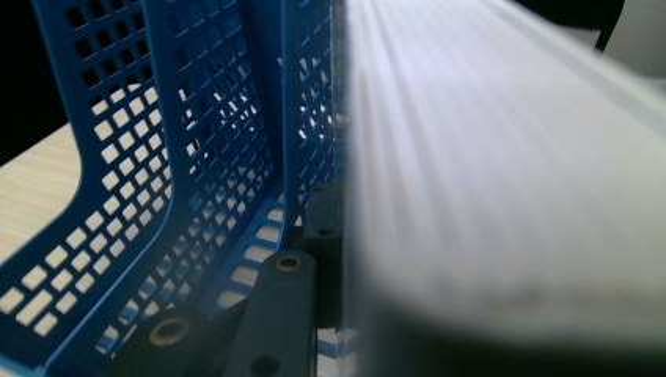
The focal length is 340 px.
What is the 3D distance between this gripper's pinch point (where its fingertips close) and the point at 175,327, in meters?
0.067

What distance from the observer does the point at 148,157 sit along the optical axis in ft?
1.000

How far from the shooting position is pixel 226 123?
0.886 feet

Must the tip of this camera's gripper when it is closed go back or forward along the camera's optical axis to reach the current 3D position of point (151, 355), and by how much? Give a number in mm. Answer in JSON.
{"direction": "back", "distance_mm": 61}

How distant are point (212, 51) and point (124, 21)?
8.7 centimetres

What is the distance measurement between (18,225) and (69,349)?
279mm

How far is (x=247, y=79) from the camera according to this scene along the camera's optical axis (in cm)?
28.4

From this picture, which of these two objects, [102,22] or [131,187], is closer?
[102,22]

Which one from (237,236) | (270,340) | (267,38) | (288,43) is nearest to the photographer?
(270,340)

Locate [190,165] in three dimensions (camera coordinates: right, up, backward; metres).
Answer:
(-0.099, 0.016, -0.238)

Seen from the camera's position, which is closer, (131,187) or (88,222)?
(88,222)

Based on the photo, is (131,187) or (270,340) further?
(131,187)

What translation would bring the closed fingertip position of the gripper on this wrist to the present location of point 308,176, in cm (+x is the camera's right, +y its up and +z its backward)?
(-2.5, 1.4, -12.1)

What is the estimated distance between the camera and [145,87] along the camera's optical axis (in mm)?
283

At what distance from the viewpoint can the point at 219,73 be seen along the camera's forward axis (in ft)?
0.828

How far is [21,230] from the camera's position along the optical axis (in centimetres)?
36.1

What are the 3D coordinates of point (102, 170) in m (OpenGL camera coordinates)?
(-0.179, 0.014, -0.264)

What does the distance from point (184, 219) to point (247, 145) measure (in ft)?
0.308

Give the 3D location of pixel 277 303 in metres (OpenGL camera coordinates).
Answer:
(-0.010, -0.021, -0.061)

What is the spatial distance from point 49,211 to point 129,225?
0.521 feet

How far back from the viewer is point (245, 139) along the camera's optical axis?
1.012 ft

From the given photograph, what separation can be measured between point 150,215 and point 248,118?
5.27 inches

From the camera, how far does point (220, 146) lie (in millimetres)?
274

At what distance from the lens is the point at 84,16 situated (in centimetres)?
23.3

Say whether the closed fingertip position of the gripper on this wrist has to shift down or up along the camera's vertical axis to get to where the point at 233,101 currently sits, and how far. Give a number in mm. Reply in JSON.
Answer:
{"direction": "up", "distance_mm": 77}

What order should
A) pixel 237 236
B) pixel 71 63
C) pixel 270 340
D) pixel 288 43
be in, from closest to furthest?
1. pixel 270 340
2. pixel 288 43
3. pixel 71 63
4. pixel 237 236

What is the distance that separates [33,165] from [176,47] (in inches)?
14.89
